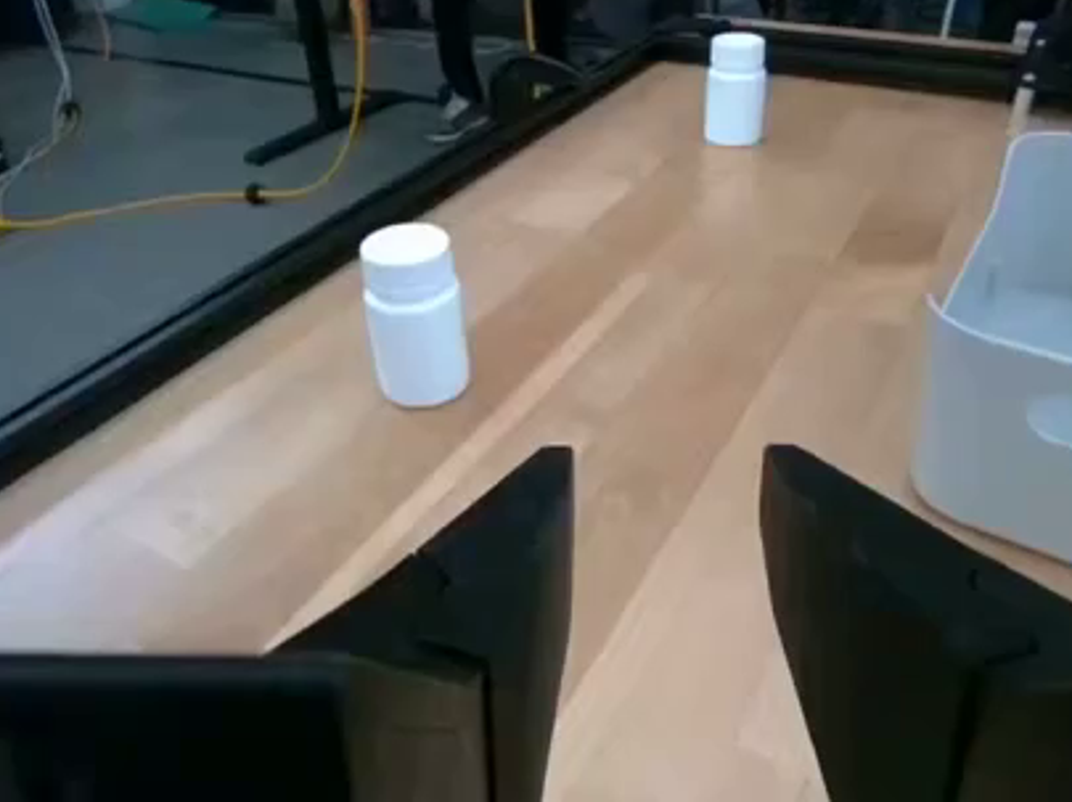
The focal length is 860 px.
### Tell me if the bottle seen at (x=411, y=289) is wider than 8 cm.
no

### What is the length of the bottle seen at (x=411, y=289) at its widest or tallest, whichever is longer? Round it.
8 cm

